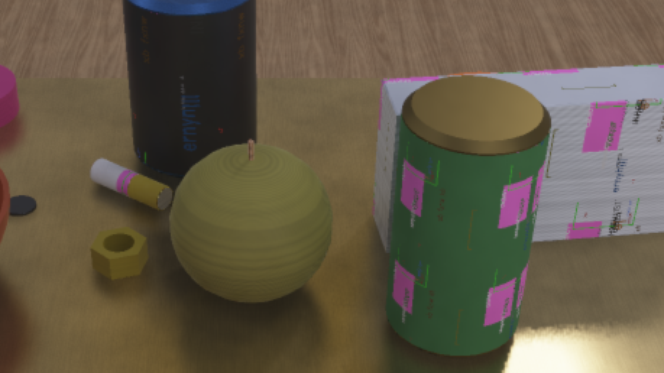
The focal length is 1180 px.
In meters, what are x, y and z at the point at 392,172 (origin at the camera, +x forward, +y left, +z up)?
(0.608, -0.031, 0.007)

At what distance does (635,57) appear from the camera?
2.689 m

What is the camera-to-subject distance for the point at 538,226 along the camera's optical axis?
2.111 feet

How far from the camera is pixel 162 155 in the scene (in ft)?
2.235

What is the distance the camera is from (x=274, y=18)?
2796 mm

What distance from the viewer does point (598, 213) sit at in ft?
2.118

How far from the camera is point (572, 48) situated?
2.715 metres

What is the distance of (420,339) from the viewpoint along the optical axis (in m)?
0.563

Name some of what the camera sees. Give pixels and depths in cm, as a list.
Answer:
- battery [132, 184]: 66.2 cm
- can [465, 213]: 51.7 cm

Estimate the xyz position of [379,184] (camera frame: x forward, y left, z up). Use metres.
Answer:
(0.641, -0.026, 0.001)

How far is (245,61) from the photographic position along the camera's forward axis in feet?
2.182
